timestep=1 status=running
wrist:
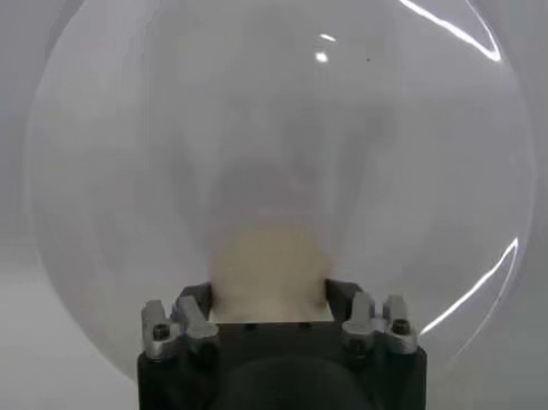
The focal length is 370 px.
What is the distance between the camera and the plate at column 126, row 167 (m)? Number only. 0.237
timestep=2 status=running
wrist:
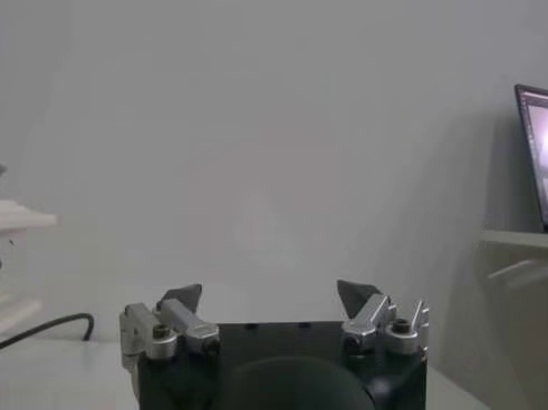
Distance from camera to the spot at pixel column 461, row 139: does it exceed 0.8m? No
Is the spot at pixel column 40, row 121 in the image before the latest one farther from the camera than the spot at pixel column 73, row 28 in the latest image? No
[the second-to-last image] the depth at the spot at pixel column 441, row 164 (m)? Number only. 0.254
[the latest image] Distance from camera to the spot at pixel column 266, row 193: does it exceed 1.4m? No
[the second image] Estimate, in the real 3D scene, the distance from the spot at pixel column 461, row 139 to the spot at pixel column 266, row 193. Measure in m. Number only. 0.356
